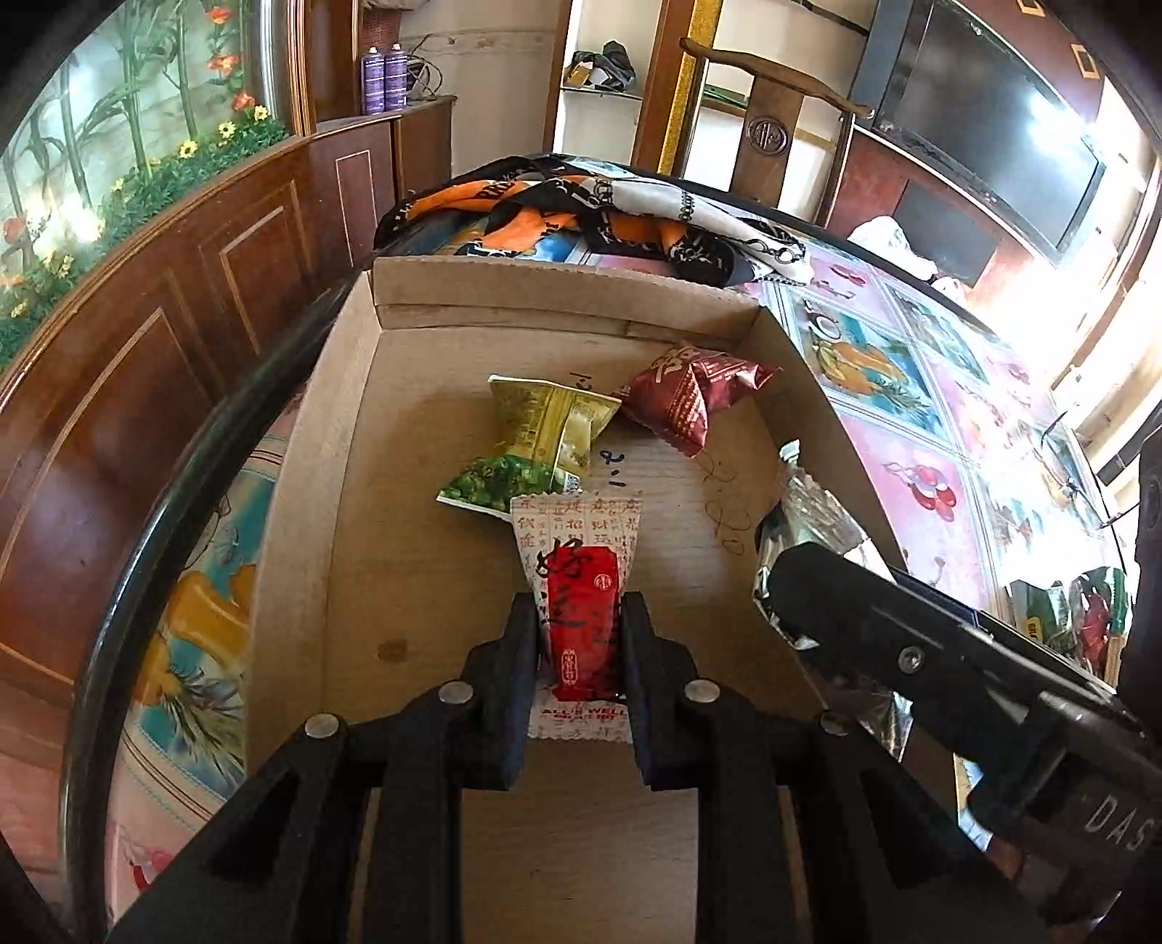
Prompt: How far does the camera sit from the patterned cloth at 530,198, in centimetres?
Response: 28 centimetres

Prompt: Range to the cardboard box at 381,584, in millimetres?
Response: 134 millimetres

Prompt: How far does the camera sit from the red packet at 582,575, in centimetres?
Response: 12 centimetres

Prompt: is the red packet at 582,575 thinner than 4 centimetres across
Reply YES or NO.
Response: YES

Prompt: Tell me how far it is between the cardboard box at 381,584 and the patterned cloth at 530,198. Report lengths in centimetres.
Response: 29 centimetres

